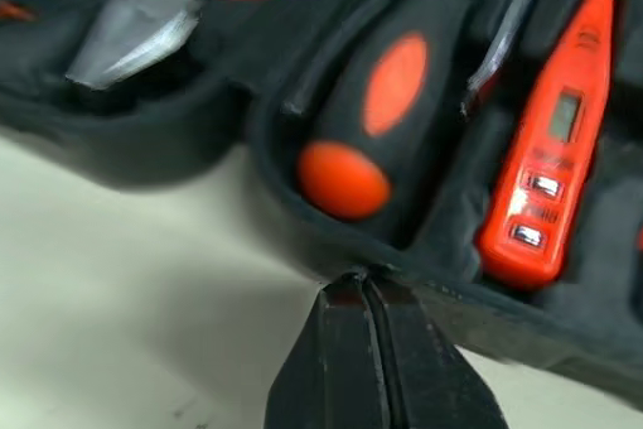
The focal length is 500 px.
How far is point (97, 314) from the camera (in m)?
0.110
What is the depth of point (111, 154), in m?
0.115
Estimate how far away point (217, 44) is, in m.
0.120
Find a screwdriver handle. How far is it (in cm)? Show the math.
Position in the image: (366, 125)
Opposite edges: (351, 61), (440, 103)
Span in pixels = sqrt((440 - 351)**2 + (103 - 61)**2) = 98 px
True span ~ 2.2 cm
Distance = focal length * true span / span in pixels = 500 * 2.2 / 98 = 11.2 cm
